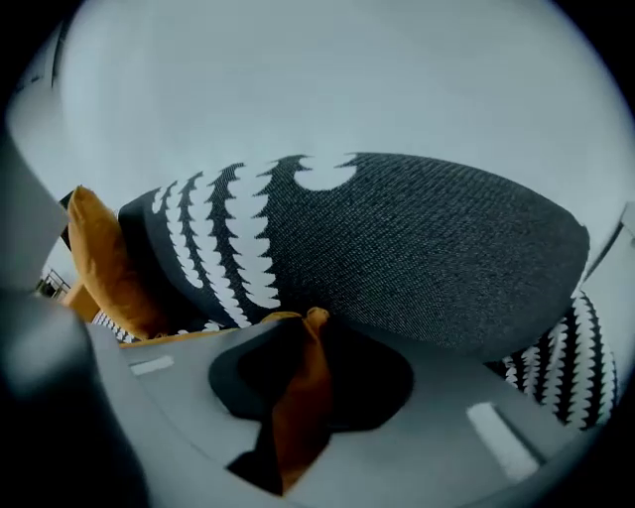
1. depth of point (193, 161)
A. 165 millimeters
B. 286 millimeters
A
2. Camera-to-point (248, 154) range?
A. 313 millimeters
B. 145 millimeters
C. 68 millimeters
B
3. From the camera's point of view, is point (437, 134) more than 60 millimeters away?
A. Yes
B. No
A
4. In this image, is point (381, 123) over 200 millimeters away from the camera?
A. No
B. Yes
A
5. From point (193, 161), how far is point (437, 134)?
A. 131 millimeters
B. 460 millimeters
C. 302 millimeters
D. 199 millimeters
C
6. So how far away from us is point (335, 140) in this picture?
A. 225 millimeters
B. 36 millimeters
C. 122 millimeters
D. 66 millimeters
C
